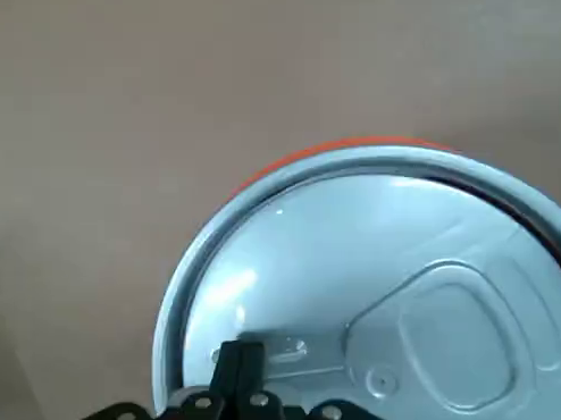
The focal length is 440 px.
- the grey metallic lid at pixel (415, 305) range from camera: 15 cm
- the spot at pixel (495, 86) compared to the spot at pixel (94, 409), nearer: the spot at pixel (495, 86)
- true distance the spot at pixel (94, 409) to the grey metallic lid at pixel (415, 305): 35 cm
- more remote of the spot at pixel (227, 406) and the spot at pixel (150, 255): the spot at pixel (150, 255)
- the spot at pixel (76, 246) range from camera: 39 cm
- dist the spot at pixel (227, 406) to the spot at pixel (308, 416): 2 cm
